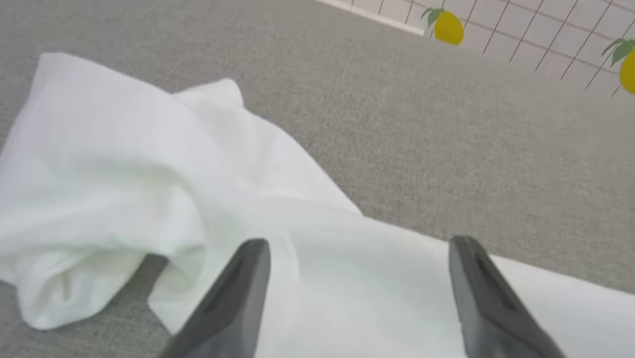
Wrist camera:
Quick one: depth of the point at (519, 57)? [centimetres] The point at (519, 57) sits about 79.8 cm away.
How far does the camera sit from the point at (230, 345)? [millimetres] About 83 mm from the camera.
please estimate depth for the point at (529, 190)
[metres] Approximately 0.207 m.
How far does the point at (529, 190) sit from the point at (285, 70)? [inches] I get 5.4 in.
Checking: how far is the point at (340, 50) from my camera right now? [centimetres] Somewhere near 27.4 cm.
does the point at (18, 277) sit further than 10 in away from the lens No
